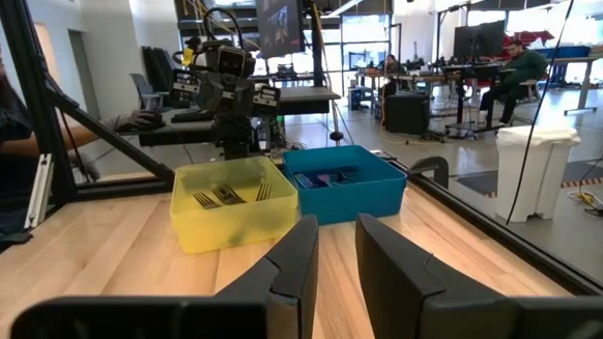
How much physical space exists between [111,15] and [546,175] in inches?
212.83

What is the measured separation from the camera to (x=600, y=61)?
4.456 meters

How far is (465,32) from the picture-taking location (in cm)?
399.7

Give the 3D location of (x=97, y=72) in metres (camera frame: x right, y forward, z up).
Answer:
(-2.926, 4.855, 1.401)

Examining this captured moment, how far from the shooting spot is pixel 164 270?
0.448m

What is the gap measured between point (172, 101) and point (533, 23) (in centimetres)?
576.0

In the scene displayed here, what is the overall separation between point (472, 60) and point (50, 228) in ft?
14.898

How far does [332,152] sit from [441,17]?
5041mm

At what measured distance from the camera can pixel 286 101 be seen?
1.149 meters

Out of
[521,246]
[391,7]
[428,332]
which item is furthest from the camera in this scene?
[391,7]

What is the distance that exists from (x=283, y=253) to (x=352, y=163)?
711 millimetres

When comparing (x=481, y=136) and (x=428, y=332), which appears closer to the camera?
(x=428, y=332)

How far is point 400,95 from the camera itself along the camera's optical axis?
445.0cm

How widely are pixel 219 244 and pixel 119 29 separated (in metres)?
5.321

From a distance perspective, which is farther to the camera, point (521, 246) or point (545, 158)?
point (545, 158)

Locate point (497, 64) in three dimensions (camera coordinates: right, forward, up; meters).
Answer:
(2.404, 4.020, 1.282)

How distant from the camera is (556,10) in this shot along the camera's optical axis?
4.543 meters

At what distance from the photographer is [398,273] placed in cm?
7.3

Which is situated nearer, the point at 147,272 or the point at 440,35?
the point at 147,272

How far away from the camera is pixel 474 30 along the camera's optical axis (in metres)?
3.916

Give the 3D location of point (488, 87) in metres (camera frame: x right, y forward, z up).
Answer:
(2.605, 4.582, 1.141)

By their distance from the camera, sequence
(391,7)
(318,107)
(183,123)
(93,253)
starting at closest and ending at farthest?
(93,253) → (183,123) → (318,107) → (391,7)

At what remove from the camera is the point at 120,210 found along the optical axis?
2.149 ft
